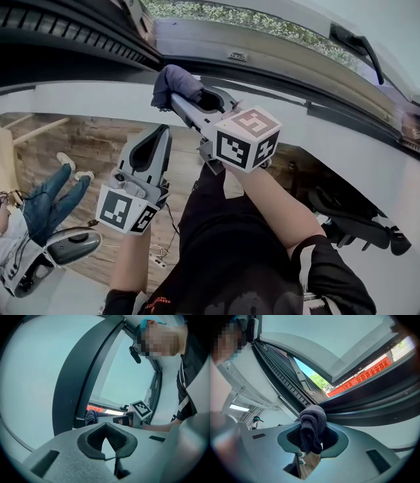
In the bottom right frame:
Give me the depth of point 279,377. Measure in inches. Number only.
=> 5.9
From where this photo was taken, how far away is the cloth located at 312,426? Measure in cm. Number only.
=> 6.8
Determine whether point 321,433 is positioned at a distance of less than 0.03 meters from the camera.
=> no
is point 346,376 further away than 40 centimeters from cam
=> no
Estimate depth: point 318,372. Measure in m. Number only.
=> 0.218
